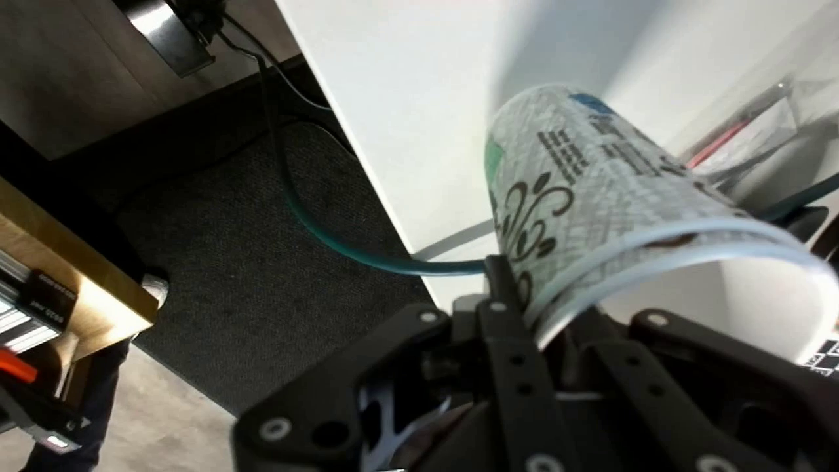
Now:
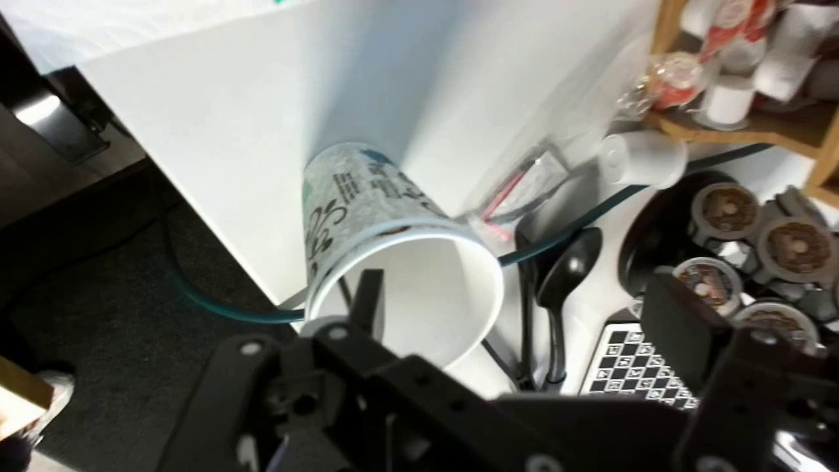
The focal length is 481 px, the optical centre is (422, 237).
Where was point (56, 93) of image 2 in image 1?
[168, 1]
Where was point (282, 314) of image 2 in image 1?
[416, 265]
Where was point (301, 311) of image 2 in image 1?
[438, 267]
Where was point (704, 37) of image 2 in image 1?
out of view
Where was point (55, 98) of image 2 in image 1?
[167, 6]
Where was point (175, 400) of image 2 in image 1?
[254, 318]
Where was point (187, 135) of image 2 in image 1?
[350, 28]
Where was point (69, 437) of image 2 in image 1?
[160, 336]
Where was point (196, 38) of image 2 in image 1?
out of view
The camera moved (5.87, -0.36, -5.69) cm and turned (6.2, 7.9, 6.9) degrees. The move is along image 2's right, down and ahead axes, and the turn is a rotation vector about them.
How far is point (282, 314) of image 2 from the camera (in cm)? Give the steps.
Same point in image 1: (416, 265)
Lens distortion: small
With the camera's turn undone = (416, 265) rotated by (-6.2, -7.9, -6.9) degrees = (355, 323)
Disparity in x = 355 - 282 = 73 px
Pixels from centre = 355 - 422 = -67 px
Depth = (focal length · move right - pixels from centre · move ahead) / disparity = (481 · 5.87 - (-67) · (-5.69)) / 73 = (2823.47 - 381.23) / 73 = 2442.24 / 73 = 33.5 cm
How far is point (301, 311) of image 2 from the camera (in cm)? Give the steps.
Same point in image 1: (438, 267)
Lens distortion: small
With the camera's turn undone = (438, 267) rotated by (-6.2, -7.9, -6.9) degrees = (378, 322)
Disparity in x = 378 - 301 = 77 px
Pixels from centre = 378 - 422 = -44 px
Depth = (focal length · move right - pixels from centre · move ahead) / disparity = (481 · 5.87 - (-44) · (-5.69)) / 77 = (2823.47 - 250.36) / 77 = 2573.11 / 77 = 33.4 cm
